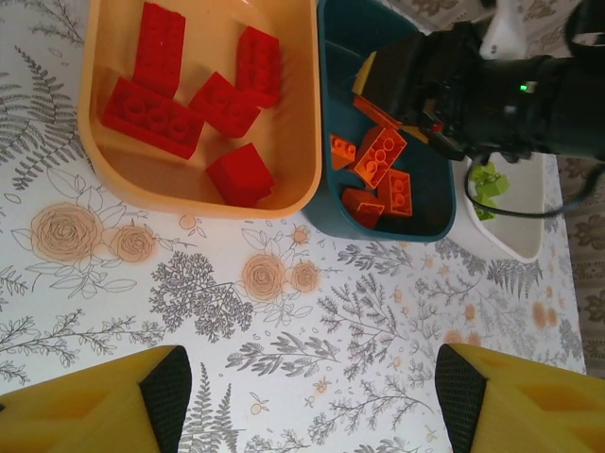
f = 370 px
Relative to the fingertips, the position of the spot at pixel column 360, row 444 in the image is lower.
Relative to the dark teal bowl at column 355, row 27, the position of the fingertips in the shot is lower.
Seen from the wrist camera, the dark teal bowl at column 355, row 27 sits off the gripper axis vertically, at 9.3 centimeters up.
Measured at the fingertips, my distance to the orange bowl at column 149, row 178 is 22.7 centimeters.
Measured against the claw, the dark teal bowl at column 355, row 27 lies right.
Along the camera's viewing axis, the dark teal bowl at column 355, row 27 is 38.6 centimeters out.
